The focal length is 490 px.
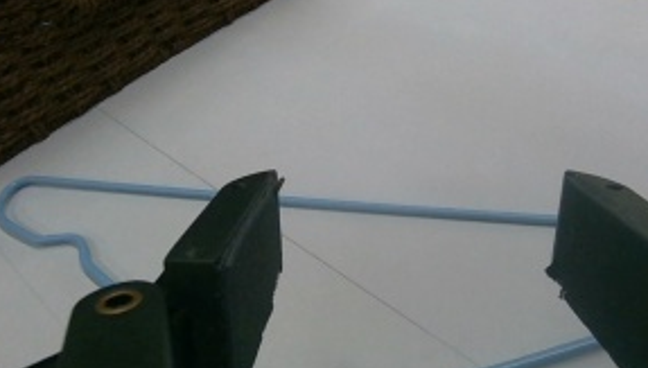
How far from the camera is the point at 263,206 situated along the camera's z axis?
0.286ft

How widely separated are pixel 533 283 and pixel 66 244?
0.734 ft

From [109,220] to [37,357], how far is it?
0.237 feet

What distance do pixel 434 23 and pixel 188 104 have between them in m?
0.174

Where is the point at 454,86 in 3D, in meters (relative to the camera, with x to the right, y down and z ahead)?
(0.079, -0.058, 0.287)

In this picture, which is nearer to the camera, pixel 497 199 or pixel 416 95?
pixel 497 199

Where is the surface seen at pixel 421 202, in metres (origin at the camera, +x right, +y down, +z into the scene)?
(0.047, 0.009, 0.234)

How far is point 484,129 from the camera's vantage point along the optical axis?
258mm

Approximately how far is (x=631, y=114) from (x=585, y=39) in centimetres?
7.3

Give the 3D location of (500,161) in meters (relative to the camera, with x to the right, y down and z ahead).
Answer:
(0.089, -0.011, 0.241)

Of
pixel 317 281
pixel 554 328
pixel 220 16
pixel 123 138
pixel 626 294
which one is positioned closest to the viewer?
pixel 626 294

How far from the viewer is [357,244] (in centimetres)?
22.5

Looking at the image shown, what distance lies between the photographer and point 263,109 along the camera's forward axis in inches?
11.99

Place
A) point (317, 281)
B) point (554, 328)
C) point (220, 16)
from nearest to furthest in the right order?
point (554, 328), point (317, 281), point (220, 16)

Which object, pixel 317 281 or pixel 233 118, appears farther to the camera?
pixel 233 118

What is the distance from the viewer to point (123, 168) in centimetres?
29.1

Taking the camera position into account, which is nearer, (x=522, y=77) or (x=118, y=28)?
(x=522, y=77)

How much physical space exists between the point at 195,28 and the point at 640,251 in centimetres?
34.7

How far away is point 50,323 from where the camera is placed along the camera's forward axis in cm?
22.8

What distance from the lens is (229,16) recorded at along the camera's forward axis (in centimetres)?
37.7

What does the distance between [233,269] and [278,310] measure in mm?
144

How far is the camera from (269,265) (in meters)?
0.090

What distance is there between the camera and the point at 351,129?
0.278 meters
